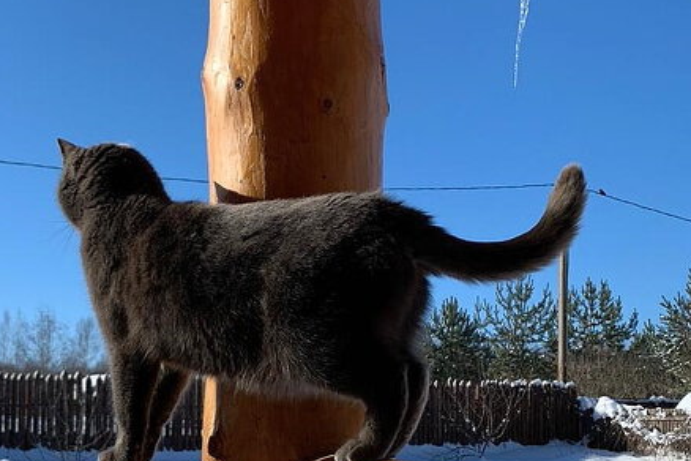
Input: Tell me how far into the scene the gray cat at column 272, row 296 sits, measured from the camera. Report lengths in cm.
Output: 96.2 centimetres
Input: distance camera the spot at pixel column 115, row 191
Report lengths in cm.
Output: 117.4 centimetres
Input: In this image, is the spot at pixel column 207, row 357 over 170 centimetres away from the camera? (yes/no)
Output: no
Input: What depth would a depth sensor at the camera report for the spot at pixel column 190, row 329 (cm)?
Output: 102.4 centimetres
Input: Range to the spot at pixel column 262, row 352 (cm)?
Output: 98.8 centimetres
